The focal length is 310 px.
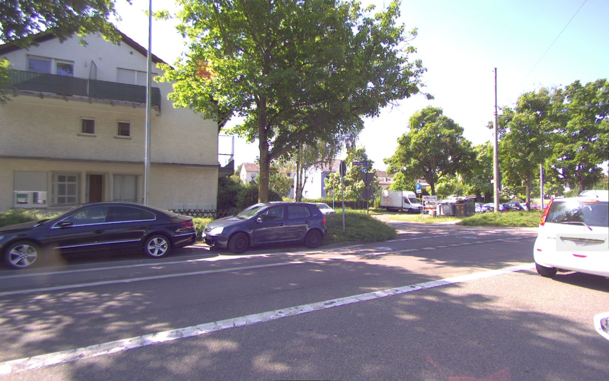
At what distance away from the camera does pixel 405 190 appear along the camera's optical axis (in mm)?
45147

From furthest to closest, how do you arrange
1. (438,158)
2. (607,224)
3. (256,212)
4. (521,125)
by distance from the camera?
(438,158), (521,125), (256,212), (607,224)

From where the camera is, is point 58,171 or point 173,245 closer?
point 173,245

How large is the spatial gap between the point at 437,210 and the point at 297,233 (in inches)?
900

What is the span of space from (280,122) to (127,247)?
7.85 m

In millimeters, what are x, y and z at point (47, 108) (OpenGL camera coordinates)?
(-12764, 4001, -15364)

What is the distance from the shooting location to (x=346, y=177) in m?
44.1

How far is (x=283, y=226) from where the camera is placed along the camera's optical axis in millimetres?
9845

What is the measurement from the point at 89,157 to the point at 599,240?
19.5m

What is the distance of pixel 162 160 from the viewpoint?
56.8 feet

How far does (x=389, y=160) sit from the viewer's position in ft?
92.3

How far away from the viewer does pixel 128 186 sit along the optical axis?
16669mm

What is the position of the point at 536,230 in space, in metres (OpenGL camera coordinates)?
(4.31, -0.67, -5.87)

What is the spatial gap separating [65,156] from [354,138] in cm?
1684

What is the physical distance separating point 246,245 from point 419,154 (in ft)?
76.0

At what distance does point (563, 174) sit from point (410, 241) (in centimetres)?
2874

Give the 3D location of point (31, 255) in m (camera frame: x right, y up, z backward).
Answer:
(-6.18, -1.35, -7.02)

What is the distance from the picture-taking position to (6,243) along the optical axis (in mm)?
6820

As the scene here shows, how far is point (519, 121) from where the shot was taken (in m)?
23.3

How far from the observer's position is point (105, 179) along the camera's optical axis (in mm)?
16290

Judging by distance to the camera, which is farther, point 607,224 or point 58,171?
point 58,171

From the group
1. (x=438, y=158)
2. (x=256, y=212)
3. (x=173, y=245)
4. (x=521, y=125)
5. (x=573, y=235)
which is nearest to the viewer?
(x=573, y=235)
